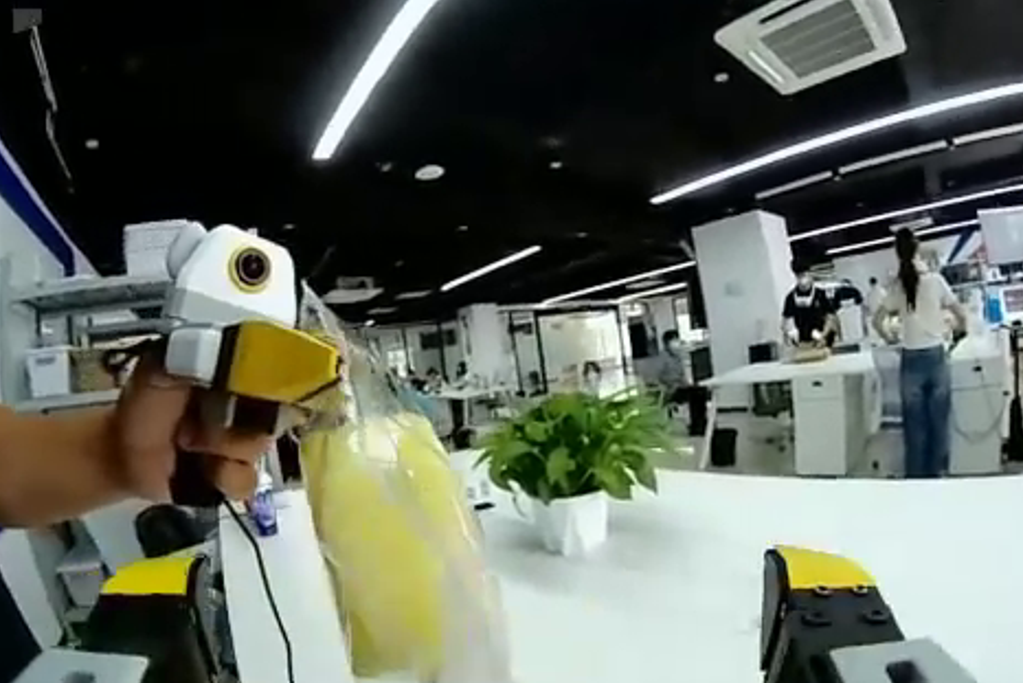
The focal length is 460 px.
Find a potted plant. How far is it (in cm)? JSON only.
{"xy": [576, 451], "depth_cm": 80.5}
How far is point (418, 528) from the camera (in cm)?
10.5
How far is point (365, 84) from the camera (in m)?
2.089
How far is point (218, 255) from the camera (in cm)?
22.1
